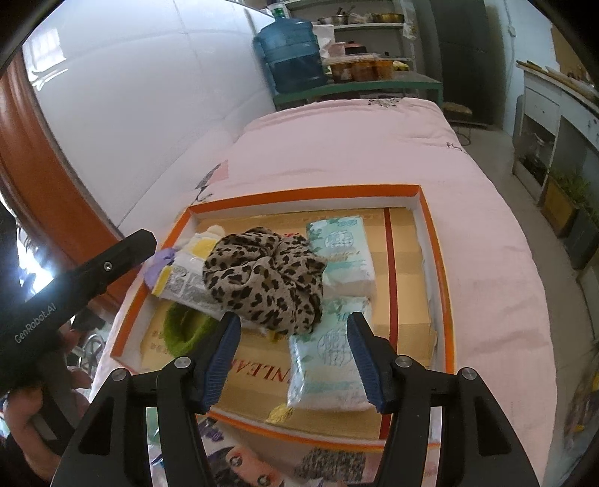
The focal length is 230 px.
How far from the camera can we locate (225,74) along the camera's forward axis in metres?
0.53

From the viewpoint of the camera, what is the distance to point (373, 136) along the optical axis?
367 mm

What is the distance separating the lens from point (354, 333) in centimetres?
10.3

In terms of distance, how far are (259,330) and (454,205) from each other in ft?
0.82

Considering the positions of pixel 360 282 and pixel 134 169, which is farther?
pixel 134 169

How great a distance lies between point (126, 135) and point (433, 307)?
0.47m

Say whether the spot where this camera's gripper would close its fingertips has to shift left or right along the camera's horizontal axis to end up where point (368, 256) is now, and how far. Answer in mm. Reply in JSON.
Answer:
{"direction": "right", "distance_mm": 55}

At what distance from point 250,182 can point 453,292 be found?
0.32 meters

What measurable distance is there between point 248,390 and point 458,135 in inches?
80.69

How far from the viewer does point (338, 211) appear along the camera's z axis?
0.25 meters

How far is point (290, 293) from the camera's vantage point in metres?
0.14

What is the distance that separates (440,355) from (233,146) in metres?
0.59

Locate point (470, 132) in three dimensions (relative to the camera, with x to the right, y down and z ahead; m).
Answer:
(1.472, -1.041, 1.310)

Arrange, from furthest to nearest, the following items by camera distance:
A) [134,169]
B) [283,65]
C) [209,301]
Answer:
[283,65] → [134,169] → [209,301]

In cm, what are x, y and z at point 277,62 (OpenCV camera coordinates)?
(-8.5, -91.1, 80.0)

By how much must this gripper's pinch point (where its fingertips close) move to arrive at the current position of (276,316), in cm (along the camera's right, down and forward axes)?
(-1.3, 0.1, 1.1)

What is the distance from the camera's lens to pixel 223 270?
157 millimetres

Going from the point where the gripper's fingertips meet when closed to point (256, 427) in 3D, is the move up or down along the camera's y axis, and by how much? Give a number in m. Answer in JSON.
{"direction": "down", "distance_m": 0.070}

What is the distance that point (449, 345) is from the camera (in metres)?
0.12

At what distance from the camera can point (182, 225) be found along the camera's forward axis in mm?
287

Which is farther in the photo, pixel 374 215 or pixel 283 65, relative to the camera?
pixel 283 65

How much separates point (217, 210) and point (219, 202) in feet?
0.05

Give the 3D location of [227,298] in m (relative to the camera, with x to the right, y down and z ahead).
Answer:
(-0.044, 0.027, 0.145)

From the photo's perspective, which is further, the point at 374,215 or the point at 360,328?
the point at 374,215

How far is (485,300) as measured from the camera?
14.5 centimetres

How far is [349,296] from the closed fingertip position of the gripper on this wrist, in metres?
0.04

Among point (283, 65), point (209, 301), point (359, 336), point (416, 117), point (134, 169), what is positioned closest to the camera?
point (359, 336)
